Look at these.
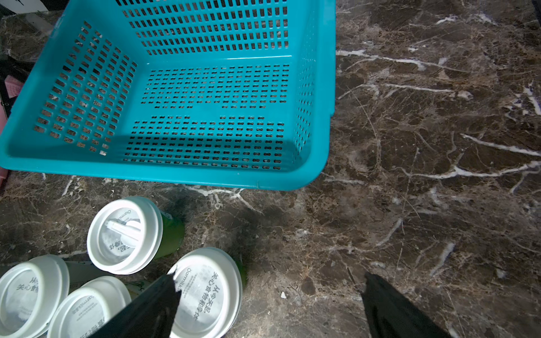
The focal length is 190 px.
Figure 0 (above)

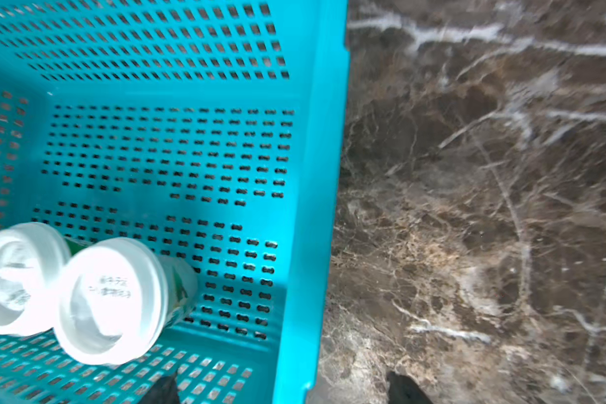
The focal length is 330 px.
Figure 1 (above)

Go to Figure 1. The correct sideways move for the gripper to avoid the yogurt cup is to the right.
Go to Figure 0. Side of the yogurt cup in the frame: left.
